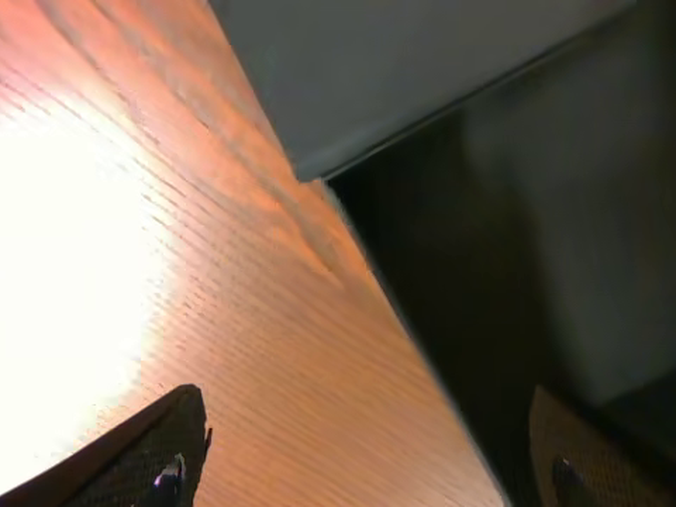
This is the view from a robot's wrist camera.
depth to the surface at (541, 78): 0.190 m.
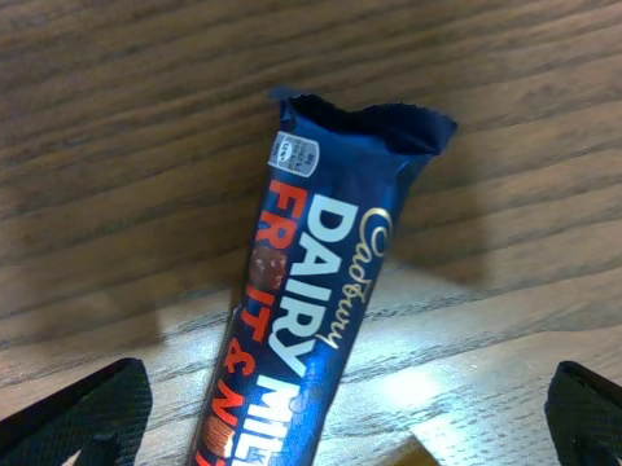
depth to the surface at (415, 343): 0.118 m.
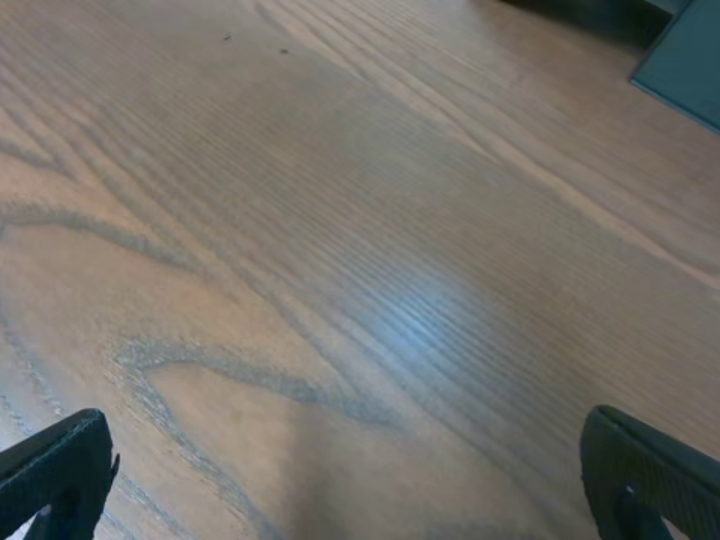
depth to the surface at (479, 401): 0.217 m.
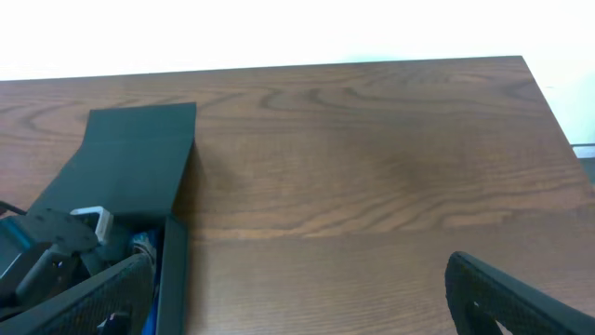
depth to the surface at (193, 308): 0.426 m.
